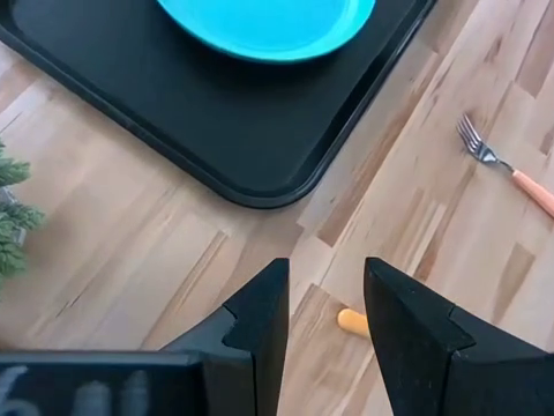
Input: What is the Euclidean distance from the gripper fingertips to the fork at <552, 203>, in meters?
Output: 0.447 m, roughly.
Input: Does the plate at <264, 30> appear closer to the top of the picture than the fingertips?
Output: Yes.
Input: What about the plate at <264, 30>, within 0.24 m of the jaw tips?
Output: No
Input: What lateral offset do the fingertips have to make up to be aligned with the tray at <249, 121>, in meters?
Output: 0.058 m to the left, approximately.
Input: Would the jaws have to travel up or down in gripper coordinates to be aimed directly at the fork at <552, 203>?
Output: To aim directly at the fork at <552, 203>, the end effector must shift, in its own frame, down.
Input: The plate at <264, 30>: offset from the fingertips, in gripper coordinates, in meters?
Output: Move the gripper 0.045 m to the left, 0.100 m up and 0.334 m forward.
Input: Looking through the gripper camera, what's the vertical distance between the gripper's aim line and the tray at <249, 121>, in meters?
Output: Move 0.012 m up.
